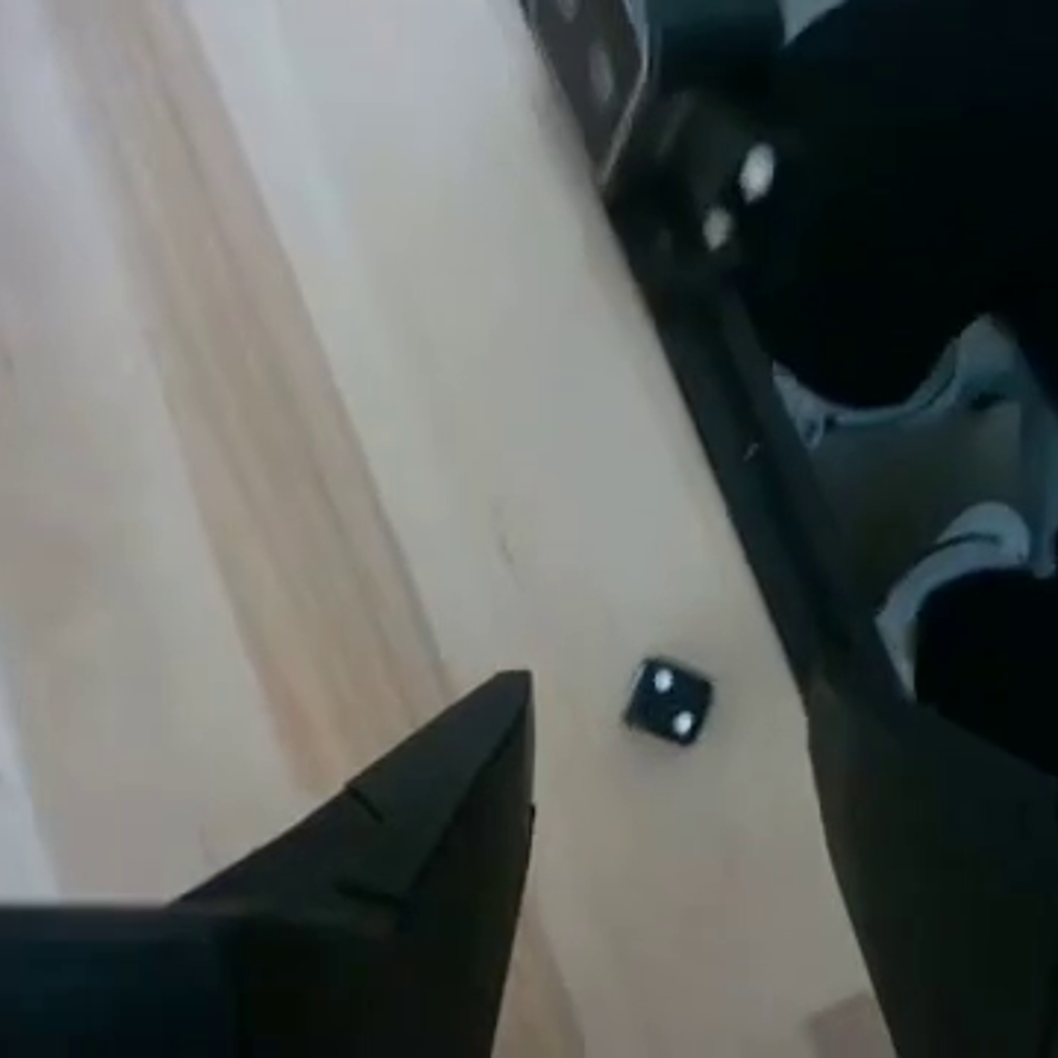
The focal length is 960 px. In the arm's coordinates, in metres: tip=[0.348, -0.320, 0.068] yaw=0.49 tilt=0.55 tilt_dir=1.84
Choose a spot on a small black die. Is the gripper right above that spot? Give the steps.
Small black die: pixel (674, 692)
Going straight down, the gripper lands at: (598, 709)
Offset right in the image ≈ 0.013 m
Offset up in the image ≈ 0.003 m
Image right, in the arm's axes = (cos(yaw), sin(yaw)) = (cos(0.49), sin(0.49)) = (0.882, 0.471)
Image up, in the arm's axes = (-sin(yaw), cos(yaw)) = (-0.471, 0.882)
Move = offset right × image right + offset up × image up = 0.013 × (0.882, 0.471) + 0.003 × (-0.471, 0.882) = (0.010, 0.009) m
Target = tip + move = (0.348, -0.320) + (0.010, 0.009) = (0.358, -0.311) m
Distance to move = √(0.010² + 0.009²) = 0.013 m
Lined up (within 0.02 m)? 0.013 < 0.02, so yes
